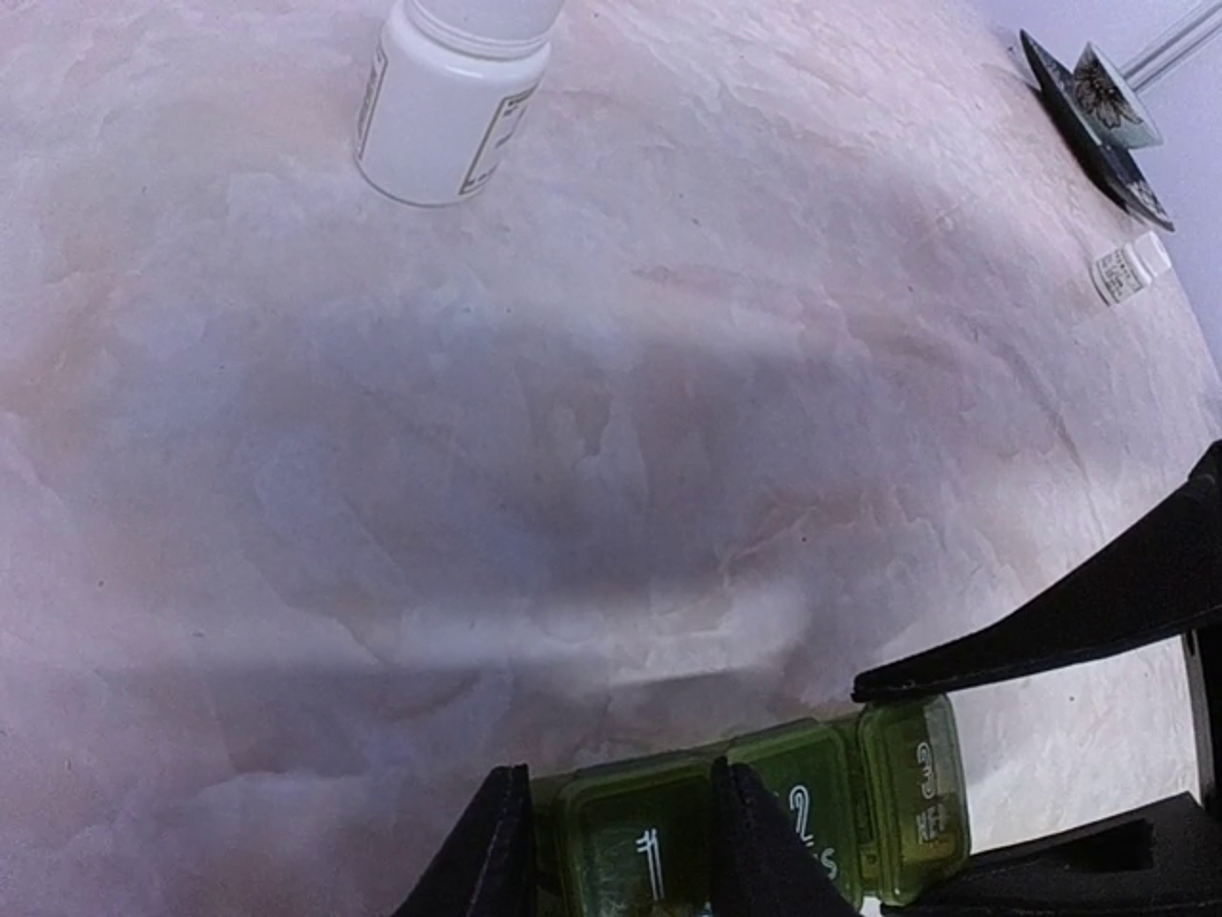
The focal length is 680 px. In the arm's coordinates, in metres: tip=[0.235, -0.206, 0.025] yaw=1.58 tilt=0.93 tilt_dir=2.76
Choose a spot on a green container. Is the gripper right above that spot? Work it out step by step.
Green container: at (799, 759)
Going straight down, the gripper lands at: (621, 793)
Error right in the image ≈ 0.030 m
Error up in the image ≈ 0.004 m
Image right, in the arm's axes = (cos(yaw), sin(yaw)) = (cos(1.58), sin(1.58)) = (-0.009, 1.000)
Image up, in the arm's axes = (-sin(yaw), cos(yaw)) = (-1.000, -0.009)
Move = error right × image right + error up × image up = 0.030 × (-0.009, 1.000) + 0.004 × (-1.000, -0.009) = (-0.004, 0.030) m
Goal = tip + move = (0.235, -0.206) + (-0.004, 0.030) = (0.231, -0.176) m
Distance to move = √((-0.004)² + 0.030²) = 0.030 m
Lined up (within 0.02 m)? 0.030 ≥ 0.02, so no
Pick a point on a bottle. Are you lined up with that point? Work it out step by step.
Bottle: at (461, 65)
Going straight down, the gripper lands at: (621, 793)
Error right in the image ≈ -0.040 m
Error up in the image ≈ 0.115 m
Image right, in the arm's axes = (cos(yaw), sin(yaw)) = (cos(1.58), sin(1.58)) = (-0.009, 1.000)
Image up, in the arm's axes = (-sin(yaw), cos(yaw)) = (-1.000, -0.009)
Move = error right × image right + error up × image up = -0.040 × (-0.009, 1.000) + 0.115 × (-1.000, -0.009) = (-0.115, -0.041) m
Goal = tip + move = (0.235, -0.206) + (-0.115, -0.041) = (0.120, -0.247) m
Distance to move = √((-0.115)² + (-0.041)²) = 0.122 m
Lined up (within 0.02 m)? 0.122 ≥ 0.02, so no
